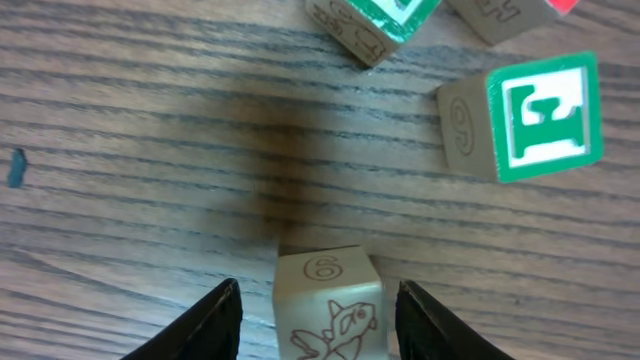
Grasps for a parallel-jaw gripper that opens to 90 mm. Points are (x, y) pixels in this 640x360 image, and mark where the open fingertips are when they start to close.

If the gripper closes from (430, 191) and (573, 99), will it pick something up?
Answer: Yes

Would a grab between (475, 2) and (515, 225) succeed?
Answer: No

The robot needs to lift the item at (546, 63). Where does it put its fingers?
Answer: [[444, 59], [488, 194]]

